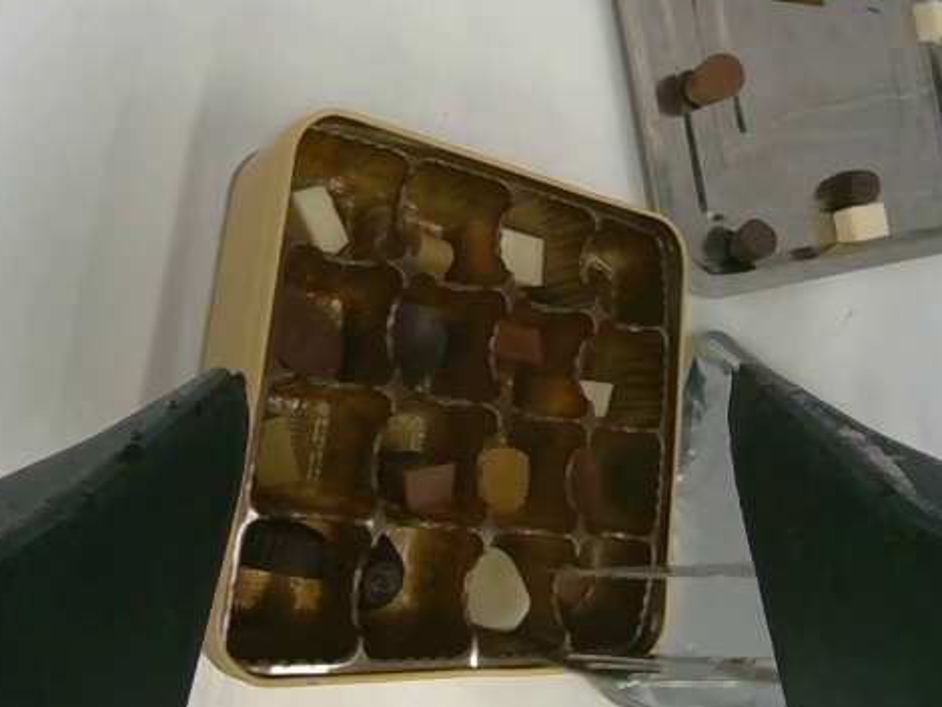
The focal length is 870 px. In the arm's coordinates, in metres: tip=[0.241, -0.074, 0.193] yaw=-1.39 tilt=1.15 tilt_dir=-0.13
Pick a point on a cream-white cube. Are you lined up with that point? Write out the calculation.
Cream-white cube: pixel (856, 223)
Where the gripper would land if lowered vertically: (189, 409)
Offset right in the picture ≈ 0.383 m
Offset up in the picture ≈ 0.113 m
Picture right, in the arm's axes = (cos(yaw), sin(yaw)) = (cos(-1.39), sin(-1.39)) = (0.180, -0.984)
Picture up, in the arm's axes = (-sin(yaw), cos(yaw)) = (0.984, 0.180)
Move = offset right × picture right + offset up × picture up = 0.383 × (0.180, -0.984) + 0.113 × (0.984, 0.180) = (0.180, -0.357) m
New position = tip + move = (0.241, -0.074) + (0.180, -0.357) = (0.421, -0.431) m
Distance to move = √(0.180² + (-0.357)²) = 0.400 m
Lined up (within 0.02 m)? 0.400 ≥ 0.02, so no
